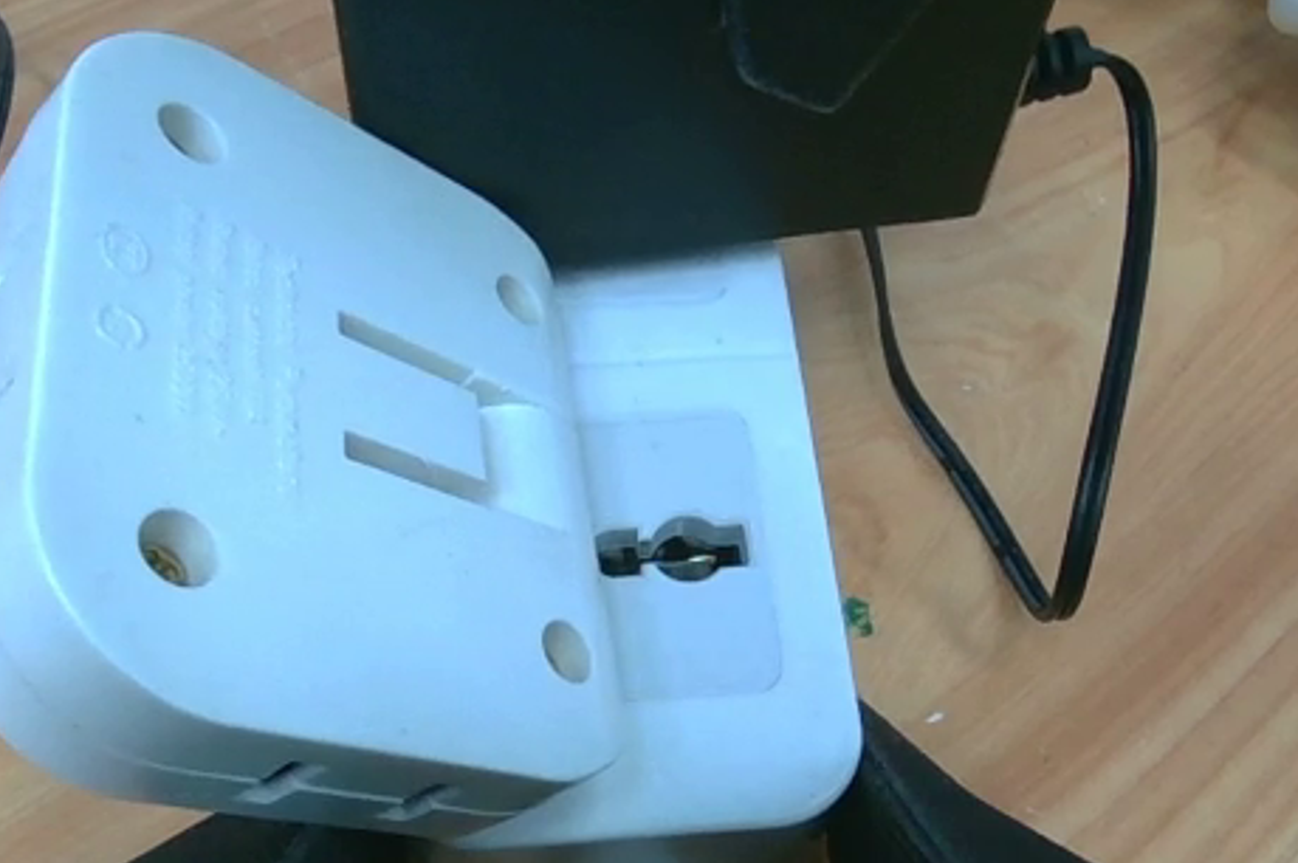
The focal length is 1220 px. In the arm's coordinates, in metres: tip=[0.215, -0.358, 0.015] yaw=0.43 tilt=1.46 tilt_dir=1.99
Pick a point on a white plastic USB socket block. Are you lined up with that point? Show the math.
White plastic USB socket block: at (387, 542)
Going straight down, the gripper lands at: (631, 722)
Offset right in the image ≈ -0.022 m
Offset up in the image ≈ -0.010 m (measured in the arm's xy plane; from this camera angle, the point appears above the landing spot)
Image right, in the arm's axes = (cos(yaw), sin(yaw)) = (cos(0.43), sin(0.43)) = (0.909, 0.417)
Image up, in the arm's axes = (-sin(yaw), cos(yaw)) = (-0.417, 0.909)
Move = offset right × image right + offset up × image up = -0.022 × (0.909, 0.417) + (-0.010) × (-0.417, 0.909) = (-0.016, -0.018) m
New position = tip + move = (0.215, -0.358) + (-0.016, -0.018) = (0.199, -0.376) m
Length of the move = √((-0.016)² + (-0.018)²) = 0.024 m
Lined up (within 0.02 m)? 0.024 ≥ 0.02, so no
